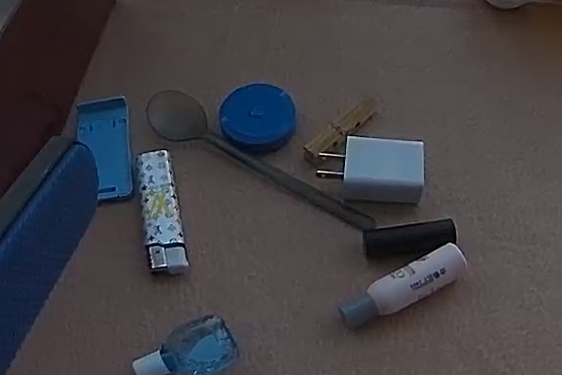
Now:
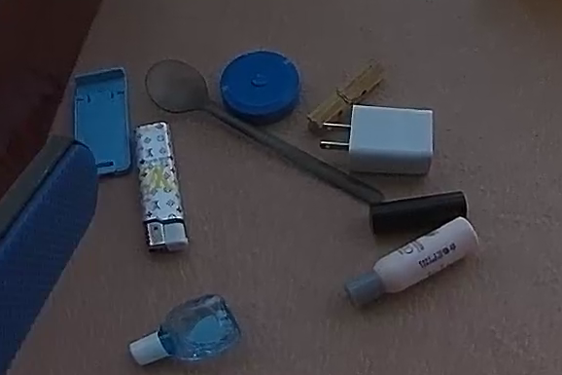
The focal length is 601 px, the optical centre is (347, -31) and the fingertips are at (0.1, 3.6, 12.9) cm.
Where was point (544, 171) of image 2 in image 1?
[529, 200]
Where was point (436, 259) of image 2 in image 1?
[426, 283]
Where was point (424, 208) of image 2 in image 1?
[415, 235]
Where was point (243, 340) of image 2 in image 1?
[241, 359]
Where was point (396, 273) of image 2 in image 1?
[388, 296]
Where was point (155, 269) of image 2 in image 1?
[156, 291]
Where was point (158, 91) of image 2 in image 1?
[159, 120]
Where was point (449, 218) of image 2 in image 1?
[439, 244]
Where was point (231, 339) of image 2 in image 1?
[230, 358]
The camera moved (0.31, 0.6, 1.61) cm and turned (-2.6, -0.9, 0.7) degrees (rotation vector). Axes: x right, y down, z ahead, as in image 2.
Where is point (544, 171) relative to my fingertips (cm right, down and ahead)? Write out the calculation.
In image 1: (529, 200)
Lens distortion: too large to triangulate
Depth by eye ≈ 33.0 cm
Right of the camera ≈ 11.7 cm
Down from the camera ≈ 12.0 cm
Offset = (right, down, depth) - fingertips = (11.7, 12.0, 33.0) - (0.1, 3.6, 12.9) = (11.6, 8.4, 20.1) cm
Between the fingers? no
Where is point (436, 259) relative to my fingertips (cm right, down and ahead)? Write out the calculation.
In image 1: (426, 283)
Lens distortion: too large to triangulate
Depth by eye ≈ 27.6 cm
Right of the camera ≈ 4.5 cm
Down from the camera ≈ 14.6 cm
Offset = (right, down, depth) - fingertips = (4.5, 14.6, 27.6) - (0.1, 3.6, 12.9) = (4.4, 11.0, 14.7) cm
Between the fingers? no
